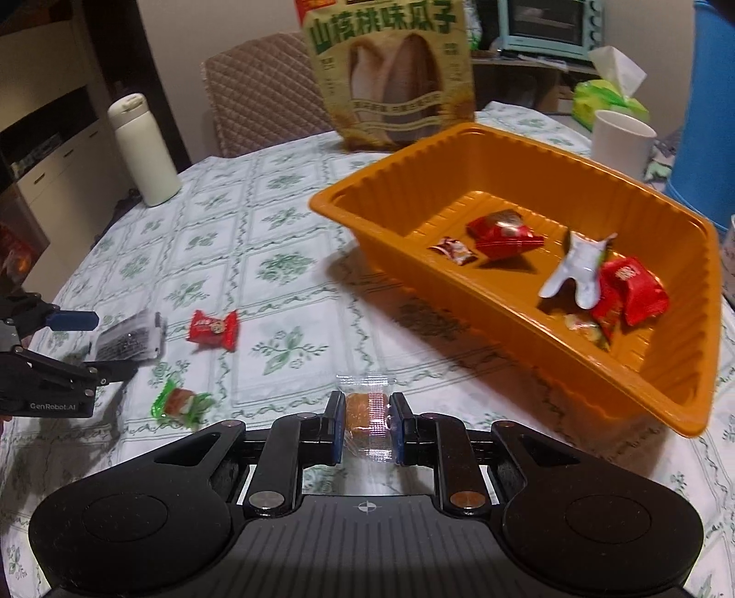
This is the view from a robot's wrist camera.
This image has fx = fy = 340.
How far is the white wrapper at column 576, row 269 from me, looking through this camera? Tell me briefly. It's roughly 20.5 centimetres from the lens.
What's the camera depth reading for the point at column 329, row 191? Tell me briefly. I'd say 23.6 centimetres.
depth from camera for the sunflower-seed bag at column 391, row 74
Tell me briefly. It's roughly 32.9 centimetres from the lens.
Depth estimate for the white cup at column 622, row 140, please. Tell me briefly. Estimated at 26.6 centimetres.
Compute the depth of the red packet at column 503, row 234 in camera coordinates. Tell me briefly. Close to 23.5 centimetres.
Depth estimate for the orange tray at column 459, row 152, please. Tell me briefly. The orange tray at column 459, row 152 sits about 30.4 centimetres away.
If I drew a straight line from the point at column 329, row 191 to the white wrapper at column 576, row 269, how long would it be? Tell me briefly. ~18.5 centimetres
